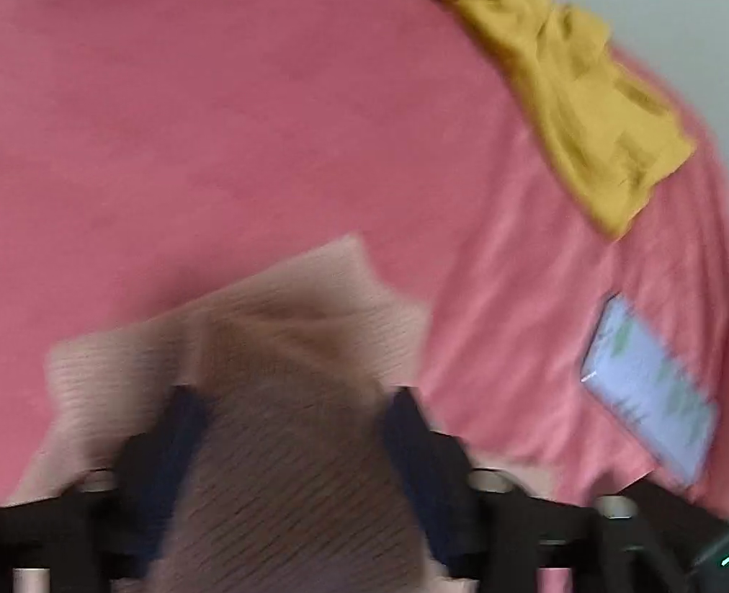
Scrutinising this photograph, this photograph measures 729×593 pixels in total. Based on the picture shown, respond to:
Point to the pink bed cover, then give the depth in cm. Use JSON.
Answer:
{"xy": [4, 153], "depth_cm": 19.8}

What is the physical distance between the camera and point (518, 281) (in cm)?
26.5

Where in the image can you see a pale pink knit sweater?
(285,341)

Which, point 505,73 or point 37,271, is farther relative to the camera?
point 505,73

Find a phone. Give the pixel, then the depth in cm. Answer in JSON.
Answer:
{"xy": [647, 391], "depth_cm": 26.7}

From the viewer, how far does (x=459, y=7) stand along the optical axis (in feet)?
1.16

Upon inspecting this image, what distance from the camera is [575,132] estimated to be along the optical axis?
32.2cm

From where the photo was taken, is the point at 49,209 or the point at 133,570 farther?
the point at 49,209

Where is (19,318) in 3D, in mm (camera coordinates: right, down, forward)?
(-170, 13, 174)

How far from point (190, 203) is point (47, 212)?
0.08m

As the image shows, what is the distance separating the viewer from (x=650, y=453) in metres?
0.26

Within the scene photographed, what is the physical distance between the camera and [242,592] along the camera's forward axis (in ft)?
0.35

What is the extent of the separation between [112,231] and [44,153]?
0.08 metres

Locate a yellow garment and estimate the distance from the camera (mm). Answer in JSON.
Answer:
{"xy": [543, 60], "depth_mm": 338}

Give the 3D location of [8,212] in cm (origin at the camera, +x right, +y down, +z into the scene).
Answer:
(-19.8, -4.7, 18.8)

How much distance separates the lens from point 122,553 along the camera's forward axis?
2.42 inches

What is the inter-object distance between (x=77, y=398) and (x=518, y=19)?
44.7cm

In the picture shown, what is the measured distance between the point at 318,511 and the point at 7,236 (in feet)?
0.70

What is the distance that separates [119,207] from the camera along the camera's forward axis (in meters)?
0.21

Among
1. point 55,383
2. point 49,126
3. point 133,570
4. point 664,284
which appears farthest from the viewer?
point 664,284

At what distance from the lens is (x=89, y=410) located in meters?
0.16
